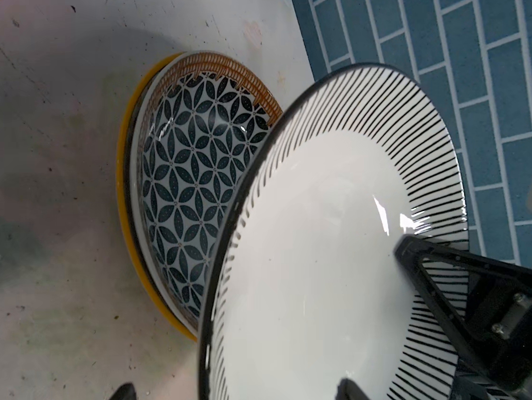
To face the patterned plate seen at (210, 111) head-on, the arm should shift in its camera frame up.
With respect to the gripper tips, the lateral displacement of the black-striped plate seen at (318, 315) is 4.1 centimeters right.
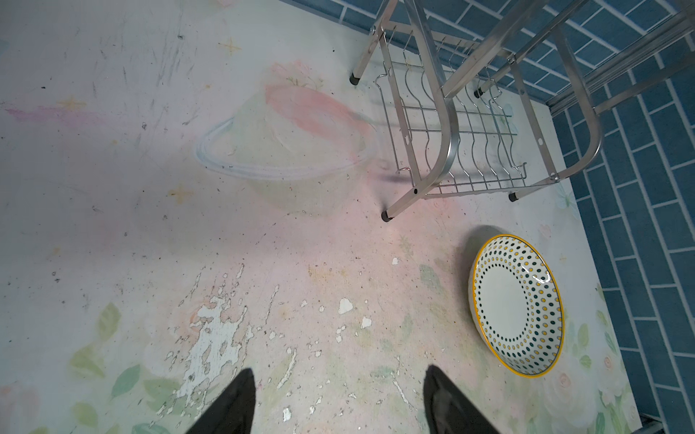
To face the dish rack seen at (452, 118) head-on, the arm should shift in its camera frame up.
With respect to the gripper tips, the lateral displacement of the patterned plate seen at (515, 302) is 30.1 centimeters right.
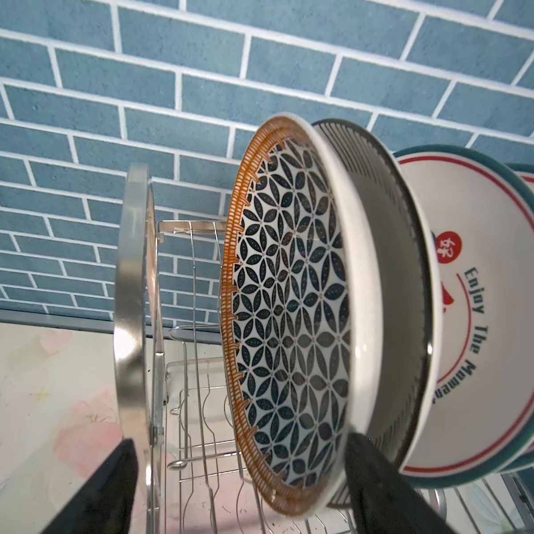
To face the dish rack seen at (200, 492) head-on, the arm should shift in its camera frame down.
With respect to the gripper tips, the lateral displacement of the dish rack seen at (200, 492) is 5.4 centimeters left.
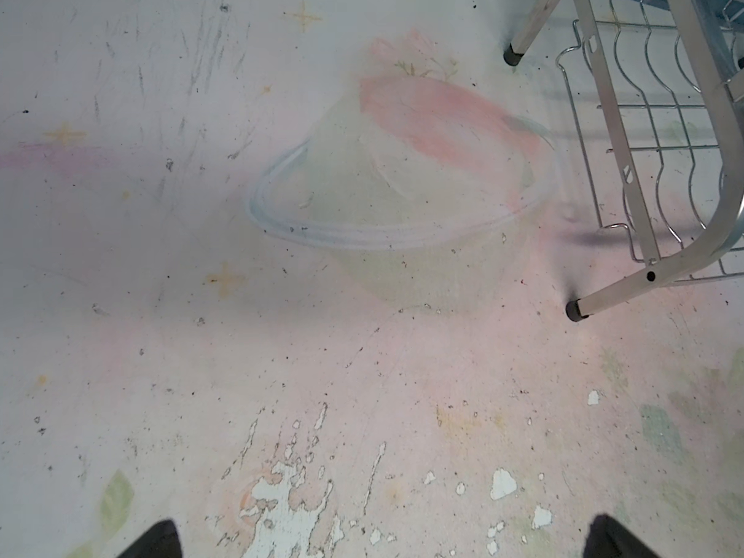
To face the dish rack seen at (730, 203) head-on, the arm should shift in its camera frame up.
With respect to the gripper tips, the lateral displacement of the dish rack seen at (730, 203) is 17.7 centimeters right.
